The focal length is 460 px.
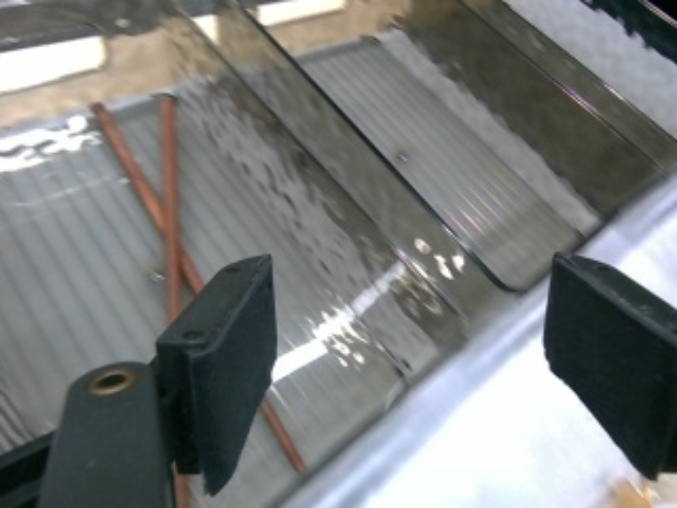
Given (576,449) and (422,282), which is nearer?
(422,282)

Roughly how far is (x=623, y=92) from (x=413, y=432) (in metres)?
0.393

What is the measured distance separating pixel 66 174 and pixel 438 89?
274mm

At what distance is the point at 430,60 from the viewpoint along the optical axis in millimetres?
377

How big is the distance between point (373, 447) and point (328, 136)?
16.3 centimetres

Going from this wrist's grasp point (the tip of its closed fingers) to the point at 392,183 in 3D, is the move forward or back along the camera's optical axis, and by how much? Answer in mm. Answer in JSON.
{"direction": "forward", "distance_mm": 110}

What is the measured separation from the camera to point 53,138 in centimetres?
29.0

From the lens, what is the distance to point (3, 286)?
23.8 centimetres

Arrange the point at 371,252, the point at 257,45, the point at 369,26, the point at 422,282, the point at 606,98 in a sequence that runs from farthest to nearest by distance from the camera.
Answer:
the point at 369,26 > the point at 606,98 > the point at 257,45 > the point at 371,252 > the point at 422,282

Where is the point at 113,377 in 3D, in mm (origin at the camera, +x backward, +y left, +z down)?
(-68, 32, 18)

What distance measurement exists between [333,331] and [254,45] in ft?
0.560

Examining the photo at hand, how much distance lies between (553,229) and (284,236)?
0.624 feet

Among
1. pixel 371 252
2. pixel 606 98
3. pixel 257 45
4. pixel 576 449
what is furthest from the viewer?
pixel 606 98

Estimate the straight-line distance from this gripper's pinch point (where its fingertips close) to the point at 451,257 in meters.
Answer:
0.103

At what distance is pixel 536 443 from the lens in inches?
9.27

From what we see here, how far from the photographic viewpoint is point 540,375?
0.257 metres

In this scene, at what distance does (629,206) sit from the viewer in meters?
0.237

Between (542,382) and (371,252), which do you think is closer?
(371,252)

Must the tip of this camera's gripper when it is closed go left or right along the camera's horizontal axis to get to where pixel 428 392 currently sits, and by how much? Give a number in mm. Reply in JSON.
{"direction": "right", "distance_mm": 30}

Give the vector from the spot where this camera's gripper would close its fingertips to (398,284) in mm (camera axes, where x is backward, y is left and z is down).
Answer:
(-92, -9, 6)

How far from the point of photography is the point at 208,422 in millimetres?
69

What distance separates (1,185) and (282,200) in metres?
0.156

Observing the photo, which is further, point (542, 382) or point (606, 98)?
point (606, 98)

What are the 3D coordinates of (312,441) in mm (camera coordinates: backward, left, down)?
(-219, 12, 89)

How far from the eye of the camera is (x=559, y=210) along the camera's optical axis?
325 millimetres

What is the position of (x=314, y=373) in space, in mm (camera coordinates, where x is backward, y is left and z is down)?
(-237, 12, 61)

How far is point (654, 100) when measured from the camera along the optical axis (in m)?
0.401
